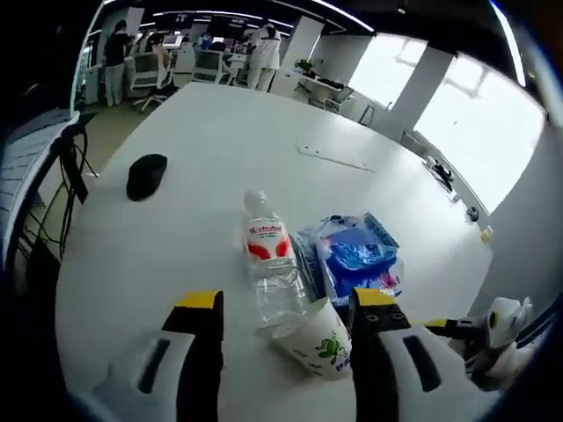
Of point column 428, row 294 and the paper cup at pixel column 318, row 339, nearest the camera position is the paper cup at pixel column 318, row 339.
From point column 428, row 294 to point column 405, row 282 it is 90 millimeters.
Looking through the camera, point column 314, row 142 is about 549 millimeters away.
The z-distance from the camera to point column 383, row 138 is 1070 millimeters.
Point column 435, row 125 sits 1864 millimeters from the camera.
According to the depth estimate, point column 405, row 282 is 292 millimeters from the camera.
